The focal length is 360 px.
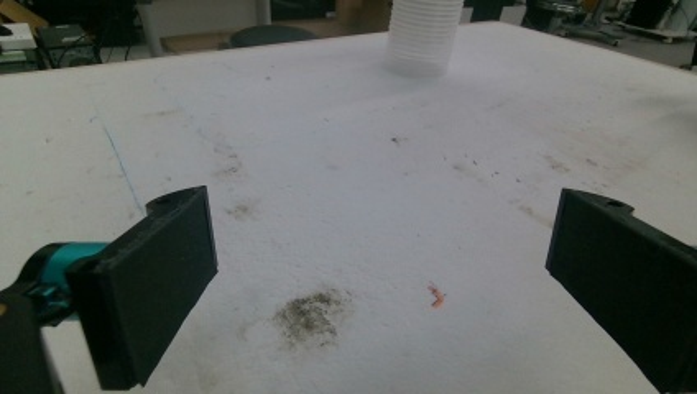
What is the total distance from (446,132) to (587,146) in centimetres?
11.4

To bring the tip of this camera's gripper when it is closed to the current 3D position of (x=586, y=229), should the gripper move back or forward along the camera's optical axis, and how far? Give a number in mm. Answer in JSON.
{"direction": "back", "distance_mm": 26}

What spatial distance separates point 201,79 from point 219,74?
0.79 inches

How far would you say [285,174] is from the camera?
0.219m

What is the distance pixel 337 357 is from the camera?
130 millimetres

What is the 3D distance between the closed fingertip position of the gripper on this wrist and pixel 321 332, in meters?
0.055

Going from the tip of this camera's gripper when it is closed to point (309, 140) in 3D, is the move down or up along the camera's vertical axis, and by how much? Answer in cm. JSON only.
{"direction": "up", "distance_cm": 4.8}

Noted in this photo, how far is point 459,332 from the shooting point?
0.143 meters

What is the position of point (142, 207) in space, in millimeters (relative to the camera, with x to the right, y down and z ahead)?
(-108, 6, 186)

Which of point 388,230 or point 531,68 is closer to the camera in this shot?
point 388,230

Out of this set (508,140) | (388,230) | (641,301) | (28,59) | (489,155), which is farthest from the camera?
(28,59)

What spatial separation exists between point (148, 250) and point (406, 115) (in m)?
0.264

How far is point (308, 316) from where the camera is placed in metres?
0.143

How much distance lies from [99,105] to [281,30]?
1.074 metres

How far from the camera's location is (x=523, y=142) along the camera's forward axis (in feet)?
0.920

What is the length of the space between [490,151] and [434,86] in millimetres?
130

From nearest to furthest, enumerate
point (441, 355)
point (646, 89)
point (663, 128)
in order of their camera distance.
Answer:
point (441, 355) → point (663, 128) → point (646, 89)

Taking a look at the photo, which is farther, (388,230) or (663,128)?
(663,128)

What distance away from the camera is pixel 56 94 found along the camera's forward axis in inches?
11.10

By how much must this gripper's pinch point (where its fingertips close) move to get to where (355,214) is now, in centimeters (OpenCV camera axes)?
(-0.6, 0.2, 8.2)

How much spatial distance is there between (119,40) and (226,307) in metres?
2.299

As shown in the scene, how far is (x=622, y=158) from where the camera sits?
0.894 ft

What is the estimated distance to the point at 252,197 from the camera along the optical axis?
0.199m

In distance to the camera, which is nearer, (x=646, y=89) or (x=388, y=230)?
(x=388, y=230)

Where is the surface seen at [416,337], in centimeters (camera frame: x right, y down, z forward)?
(2.7, 5.5, 13.9)

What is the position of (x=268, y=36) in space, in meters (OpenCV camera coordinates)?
(-0.257, -0.515, 1.142)

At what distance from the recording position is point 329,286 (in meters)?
0.155
